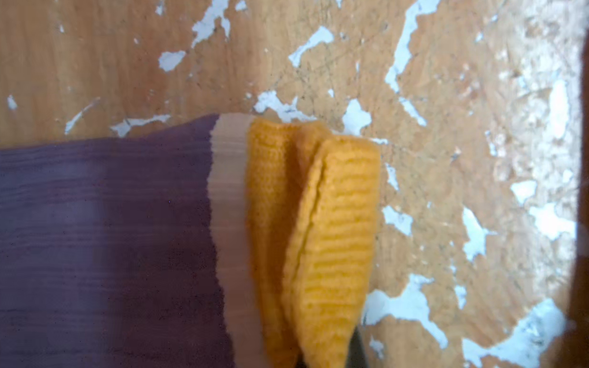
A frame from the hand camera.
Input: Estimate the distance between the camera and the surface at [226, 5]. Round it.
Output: 4 inches
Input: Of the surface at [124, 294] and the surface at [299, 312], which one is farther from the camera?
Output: The surface at [124, 294]
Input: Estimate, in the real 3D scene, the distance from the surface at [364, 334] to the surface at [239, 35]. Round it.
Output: 4 inches
